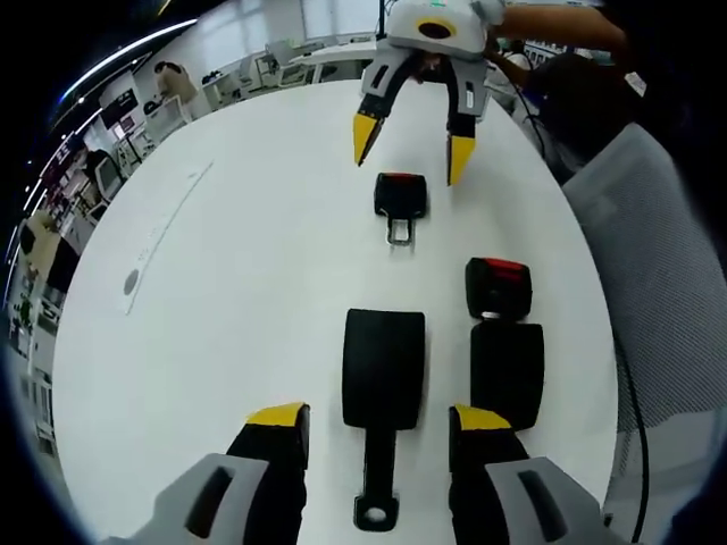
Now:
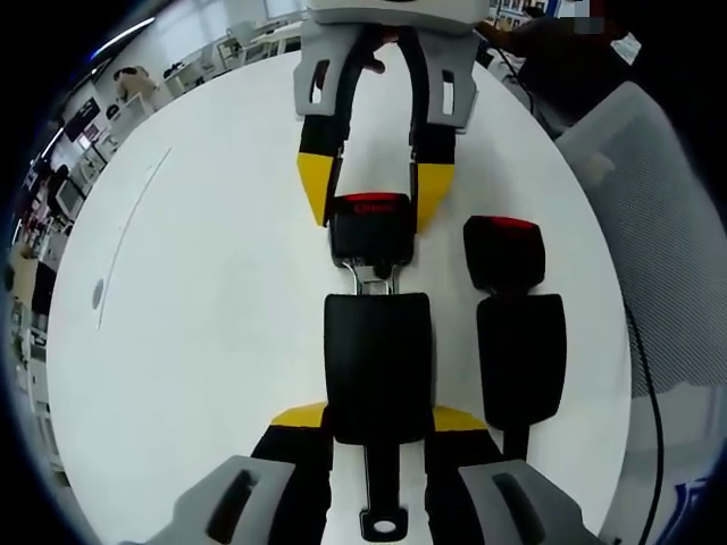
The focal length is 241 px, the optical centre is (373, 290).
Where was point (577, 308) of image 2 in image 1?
[564, 335]
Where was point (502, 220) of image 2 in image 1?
[497, 262]
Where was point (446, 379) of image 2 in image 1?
[441, 389]
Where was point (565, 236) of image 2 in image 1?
[558, 277]
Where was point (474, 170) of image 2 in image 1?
[482, 217]
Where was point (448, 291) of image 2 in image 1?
[448, 318]
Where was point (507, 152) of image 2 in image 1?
[514, 200]
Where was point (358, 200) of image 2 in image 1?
moved
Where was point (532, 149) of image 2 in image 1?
[538, 197]
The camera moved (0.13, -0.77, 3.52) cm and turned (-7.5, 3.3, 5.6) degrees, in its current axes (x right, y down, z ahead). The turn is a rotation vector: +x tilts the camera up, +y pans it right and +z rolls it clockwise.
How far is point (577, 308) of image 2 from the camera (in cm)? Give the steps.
Same point in image 1: (564, 335)
Lens distortion: too large to triangulate
Depth ≈ 14.1 cm
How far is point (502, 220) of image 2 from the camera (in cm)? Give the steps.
Same point in image 1: (497, 262)
Lens distortion: too large to triangulate
Depth ≈ 13.1 cm
